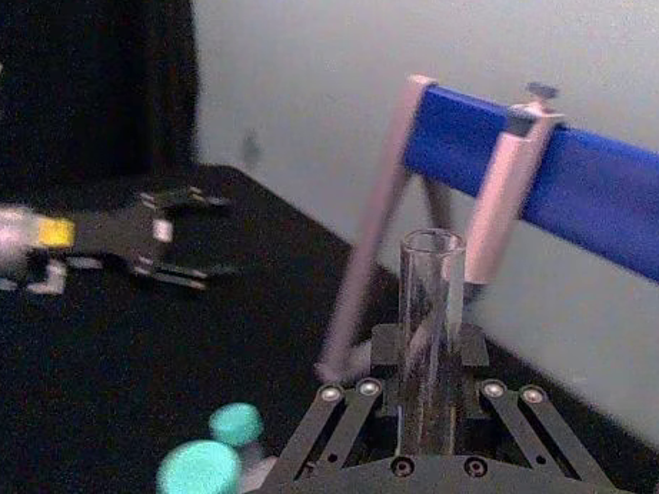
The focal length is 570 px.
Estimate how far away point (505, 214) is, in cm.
36.1
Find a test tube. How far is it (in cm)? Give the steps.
Location: (430, 283)
Edges: (399, 341), (459, 342)
Size in the image = sqrt((459 - 399)^2 + (342 - 341)^2) = 60 px
Physical size: about 1.5 cm
Distance = focal length * physical size / size in the image = 570 * 1.5 / 60 = 14.2 cm
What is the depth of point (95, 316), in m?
0.560
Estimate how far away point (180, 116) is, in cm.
101.3
